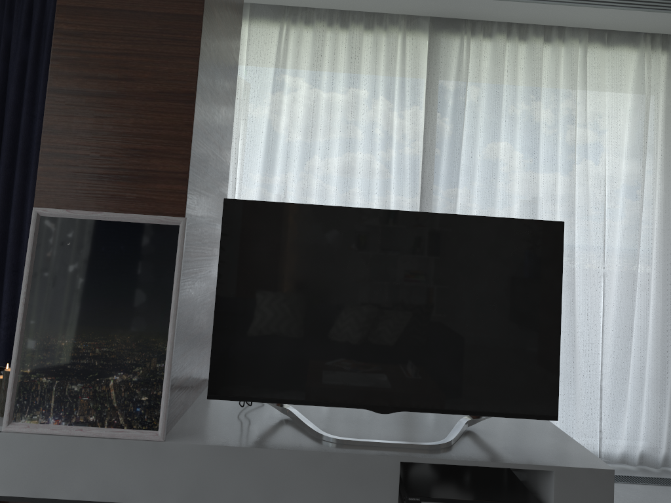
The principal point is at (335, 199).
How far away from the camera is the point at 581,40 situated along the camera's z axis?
354cm

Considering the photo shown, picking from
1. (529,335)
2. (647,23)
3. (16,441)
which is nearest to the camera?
(16,441)

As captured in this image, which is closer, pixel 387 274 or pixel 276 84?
pixel 387 274

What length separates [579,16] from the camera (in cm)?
329

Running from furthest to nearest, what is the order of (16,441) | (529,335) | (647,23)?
1. (647,23)
2. (529,335)
3. (16,441)

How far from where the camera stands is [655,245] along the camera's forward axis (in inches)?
137

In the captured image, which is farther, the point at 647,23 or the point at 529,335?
the point at 647,23

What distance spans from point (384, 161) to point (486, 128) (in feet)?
2.15

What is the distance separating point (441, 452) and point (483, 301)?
53 cm

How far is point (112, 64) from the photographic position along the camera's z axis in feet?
6.40

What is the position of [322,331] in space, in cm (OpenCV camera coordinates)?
(-5, 46, 204)

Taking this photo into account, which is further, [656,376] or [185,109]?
[656,376]

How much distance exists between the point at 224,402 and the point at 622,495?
2102 millimetres

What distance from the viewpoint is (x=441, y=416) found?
230 centimetres

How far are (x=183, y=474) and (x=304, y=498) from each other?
380 millimetres

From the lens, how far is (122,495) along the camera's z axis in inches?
70.0

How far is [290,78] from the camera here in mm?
3524

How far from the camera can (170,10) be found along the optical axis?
1970 mm

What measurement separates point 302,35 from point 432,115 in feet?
3.06

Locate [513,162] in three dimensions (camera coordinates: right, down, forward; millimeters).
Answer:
(1061, -225, 3453)

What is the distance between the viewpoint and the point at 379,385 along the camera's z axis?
2028 mm

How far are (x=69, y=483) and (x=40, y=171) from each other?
3.24 ft

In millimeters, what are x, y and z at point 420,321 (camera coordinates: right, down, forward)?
(300, 430, 2049)
